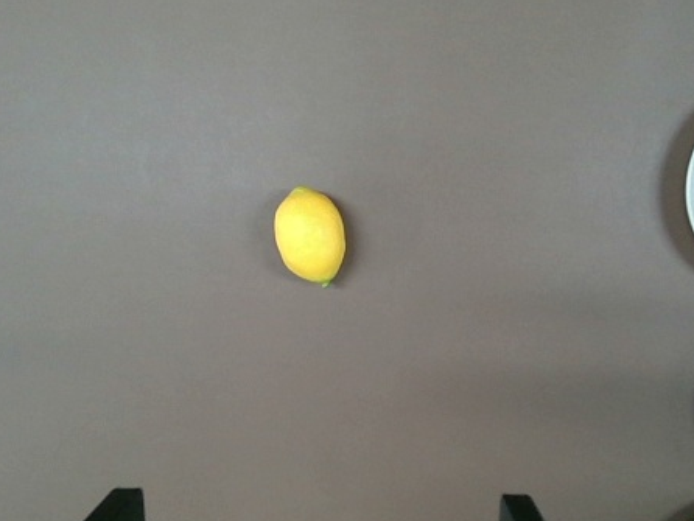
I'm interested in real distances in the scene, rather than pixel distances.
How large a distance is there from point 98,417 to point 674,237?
0.599m

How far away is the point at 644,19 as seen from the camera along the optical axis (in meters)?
0.554

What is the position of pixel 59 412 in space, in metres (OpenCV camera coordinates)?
(-0.296, 0.158, 0.618)

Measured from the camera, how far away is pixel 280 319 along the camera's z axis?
1.959 feet

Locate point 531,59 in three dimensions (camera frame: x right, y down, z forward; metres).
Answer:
(0.171, -0.185, 0.563)

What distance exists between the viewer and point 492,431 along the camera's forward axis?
59.2 cm

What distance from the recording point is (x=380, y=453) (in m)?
0.600

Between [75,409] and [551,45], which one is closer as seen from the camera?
[551,45]

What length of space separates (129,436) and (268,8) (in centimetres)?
44.3

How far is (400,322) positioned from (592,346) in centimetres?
18.9

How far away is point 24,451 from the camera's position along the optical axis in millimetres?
623

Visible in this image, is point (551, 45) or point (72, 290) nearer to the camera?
point (551, 45)

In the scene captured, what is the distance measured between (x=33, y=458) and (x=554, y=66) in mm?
651

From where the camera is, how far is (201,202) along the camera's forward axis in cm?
59.3

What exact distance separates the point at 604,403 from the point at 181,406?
0.425m

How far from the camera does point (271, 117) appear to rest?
583mm

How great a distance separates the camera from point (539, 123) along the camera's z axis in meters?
0.567

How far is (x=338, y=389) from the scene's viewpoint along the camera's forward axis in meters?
0.598

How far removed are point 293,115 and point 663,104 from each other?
345 mm

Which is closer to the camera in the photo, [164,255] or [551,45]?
[551,45]

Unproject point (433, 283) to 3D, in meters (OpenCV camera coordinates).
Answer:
(0.084, 0.023, 0.585)
